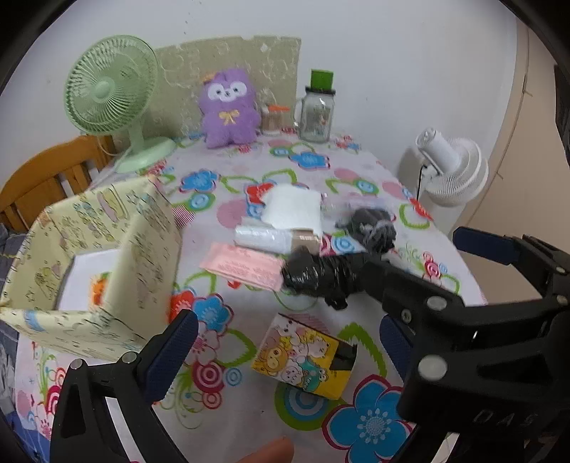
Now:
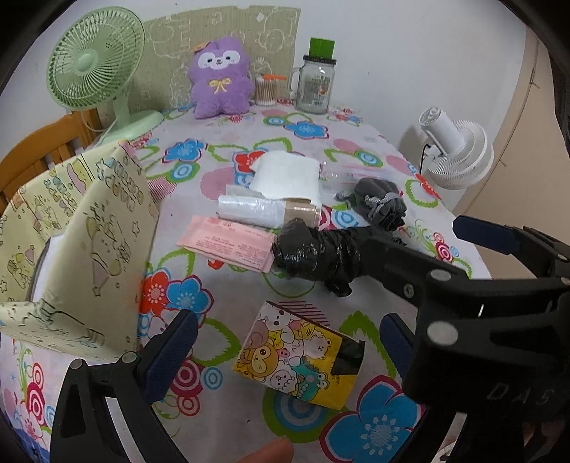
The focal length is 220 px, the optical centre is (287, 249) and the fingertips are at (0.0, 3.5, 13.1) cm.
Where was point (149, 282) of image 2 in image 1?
[176, 298]
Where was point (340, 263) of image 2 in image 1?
[337, 283]
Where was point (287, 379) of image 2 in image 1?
[295, 373]
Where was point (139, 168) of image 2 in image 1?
[167, 202]
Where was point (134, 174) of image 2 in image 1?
[163, 207]
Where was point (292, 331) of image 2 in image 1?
[298, 336]
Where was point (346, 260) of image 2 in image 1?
[342, 280]
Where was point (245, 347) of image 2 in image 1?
[261, 349]
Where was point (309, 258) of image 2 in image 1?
[312, 279]
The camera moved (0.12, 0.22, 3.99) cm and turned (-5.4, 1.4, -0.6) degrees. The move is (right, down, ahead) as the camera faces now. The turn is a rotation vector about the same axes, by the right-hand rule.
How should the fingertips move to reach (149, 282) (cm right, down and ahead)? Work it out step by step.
Match in image 1: (176, 298)
Lens distortion: too large to triangulate
Estimated depth ≈ 16.3 cm
Right of the camera ≈ -12.1 cm
Down from the camera ≈ 2.9 cm
From the fingertips = (right, down, depth) - fingertips = (-12.1, 2.9, 16.3) - (0.0, 3.5, 13.1) = (-12.1, -0.6, 3.2) cm
If I closed now, would that point be between the fingertips? no
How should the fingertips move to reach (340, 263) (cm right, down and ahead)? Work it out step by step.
Match in image 1: (337, 283)
Lens distortion: small
With the camera's turn undone = (337, 283) rotated by (5.4, -1.4, 0.6) degrees = (331, 262)
Shift in x = 331 - 340 = -9 px, too small to triangulate
Estimated depth ≈ 16.6 cm
Right of the camera = (x - centre x) * depth / focal length = (340 - 287) * 16.6 / 220 = 4.0 cm
Down from the camera = (y - centre y) * depth / focal length = (263 - 249) * 16.6 / 220 = 1.1 cm
From the fingertips = (right, down, depth) - fingertips = (4.0, 1.1, 16.6) - (0.0, 3.5, 13.1) = (4.0, -2.4, 3.5) cm
If I closed now, would that point be between the fingertips? no
